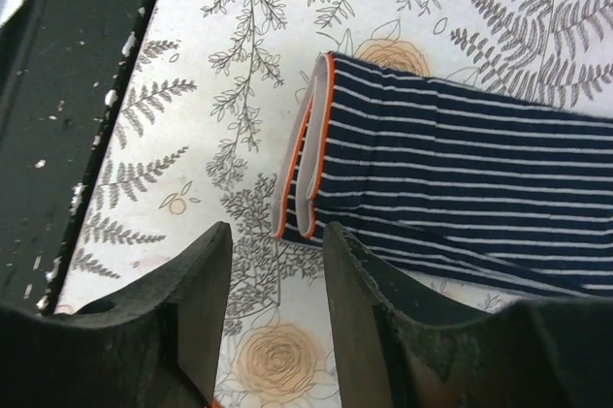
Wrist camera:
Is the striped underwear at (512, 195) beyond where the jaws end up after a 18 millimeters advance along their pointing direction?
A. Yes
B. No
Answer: A.
